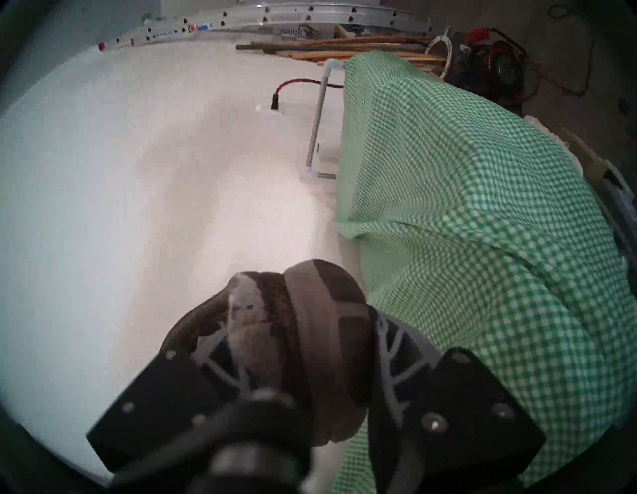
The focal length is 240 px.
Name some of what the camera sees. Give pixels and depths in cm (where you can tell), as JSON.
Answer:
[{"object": "clog", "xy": [276, 328]}, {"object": "cloth", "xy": [465, 241], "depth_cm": 15.5}]

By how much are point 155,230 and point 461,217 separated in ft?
1.85

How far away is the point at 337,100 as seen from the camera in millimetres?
1069

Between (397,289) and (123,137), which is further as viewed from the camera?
(123,137)

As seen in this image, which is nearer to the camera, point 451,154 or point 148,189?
point 451,154

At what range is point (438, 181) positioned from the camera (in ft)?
0.68

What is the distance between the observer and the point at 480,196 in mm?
157

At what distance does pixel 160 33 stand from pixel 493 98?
7.254 ft

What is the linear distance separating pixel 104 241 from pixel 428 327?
2.023 ft

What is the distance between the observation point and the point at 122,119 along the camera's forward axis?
0.75 metres

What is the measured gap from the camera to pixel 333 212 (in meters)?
0.62

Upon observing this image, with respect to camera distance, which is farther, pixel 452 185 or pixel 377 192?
pixel 377 192

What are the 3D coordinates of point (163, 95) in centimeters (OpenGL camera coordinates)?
(-64.2, 62.5, -88.7)

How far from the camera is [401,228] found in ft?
0.76

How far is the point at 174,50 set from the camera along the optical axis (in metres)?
1.31

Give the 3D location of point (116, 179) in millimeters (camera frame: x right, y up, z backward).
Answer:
(-535, 176, -571)

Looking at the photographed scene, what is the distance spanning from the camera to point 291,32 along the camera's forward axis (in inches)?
68.41

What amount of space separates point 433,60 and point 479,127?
1.57 m
